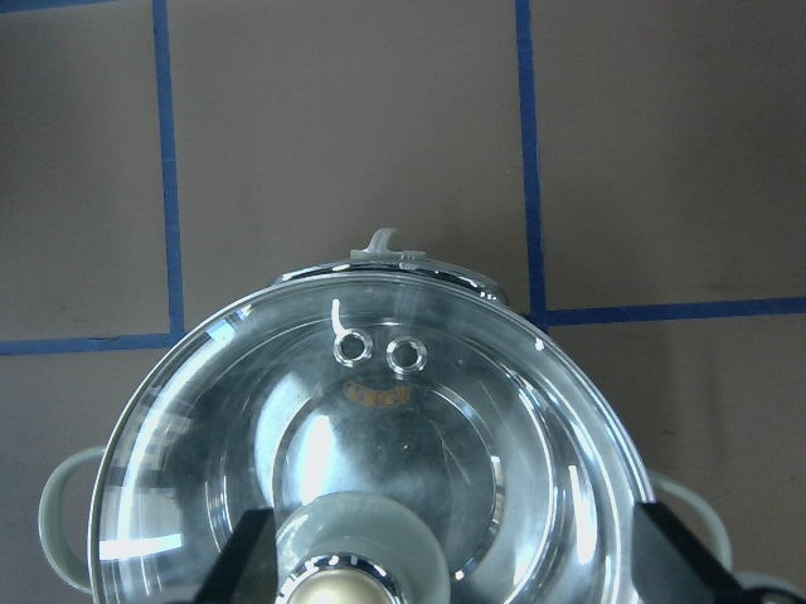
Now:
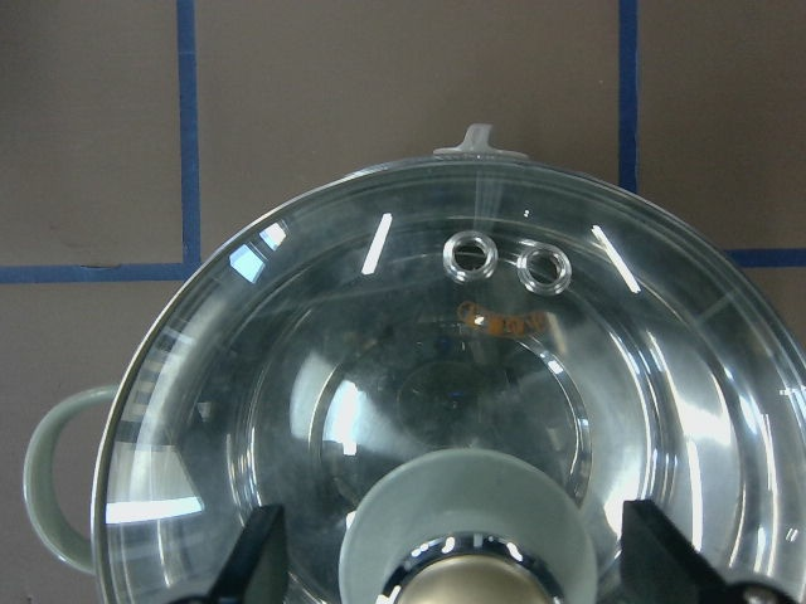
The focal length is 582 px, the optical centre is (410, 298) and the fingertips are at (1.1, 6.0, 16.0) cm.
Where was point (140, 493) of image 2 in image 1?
[127, 532]
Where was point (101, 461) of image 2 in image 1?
[94, 506]
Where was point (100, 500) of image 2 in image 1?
[94, 536]
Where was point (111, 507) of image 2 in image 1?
[103, 544]
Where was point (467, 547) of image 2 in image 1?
[346, 563]
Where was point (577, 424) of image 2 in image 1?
[491, 461]
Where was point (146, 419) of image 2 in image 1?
[130, 466]
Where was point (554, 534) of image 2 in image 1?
[414, 557]
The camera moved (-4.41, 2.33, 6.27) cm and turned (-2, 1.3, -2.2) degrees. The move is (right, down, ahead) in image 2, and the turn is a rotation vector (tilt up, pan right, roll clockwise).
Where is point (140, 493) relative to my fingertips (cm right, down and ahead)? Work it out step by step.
Match in image 1: (127, 532)
Lens distortion: small
Without the rotation = (127, 532) rotated by (2, -1.3, 2.2) degrees = (106, 500)
Parallax in x = 106 − 140 = -34 px
Pixels from centre = 106 − 410 = -304 px
Depth = (focal length × move right − pixels from centre × move ahead) ÷ parallax = (582 × (-4.41) − (-304) × 6.27) ÷ (-34) = (-2566.62 − (-1906.08)) ÷ (-34) = -660.54 ÷ (-34) = 19.4 cm
Right of the camera = (x − centre x) × depth ÷ focal length = (140 − 410) × 19.4 ÷ 582 = -9.0 cm
Down from the camera = (y − centre y) × depth ÷ focal length = (493 − 298) × 19.4 ÷ 582 = 6.5 cm
Offset = (right, down, depth) − fingertips = (-9.0, 6.5, 19.4) − (1.1, 6.0, 16.0) = (-10.1, 0.5, 3.4) cm
Between the fingers? no
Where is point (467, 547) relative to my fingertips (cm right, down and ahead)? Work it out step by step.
Match in image 1: (346, 563)
Lens distortion: small
Without the rotation = (346, 563) rotated by (2, -1.3, 2.2) degrees = (324, 537)
Parallax in x = 324 − 467 = -143 px
Pixels from centre = 324 − 410 = -86 px
Depth = (focal length × move right − pixels from centre × move ahead) ÷ parallax = (582 × (-4.41) − (-86) × 6.27) ÷ (-143) = (-2566.62 − (-539.22)) ÷ (-143) = -2027.4 ÷ (-143) = 14.2 cm
Right of the camera = (x − centre x) × depth ÷ focal length = (467 − 410) × 14.2 ÷ 582 = 1.4 cm
Down from the camera = (y − centre y) × depth ÷ focal length = (547 − 298) × 14.2 ÷ 582 = 6.1 cm
Offset = (right, down, depth) − fingertips = (1.4, 6.1, 14.2) − (1.1, 6.0, 16.0) = (0.3, 0.1, -1.8) cm
Between the fingers? yes
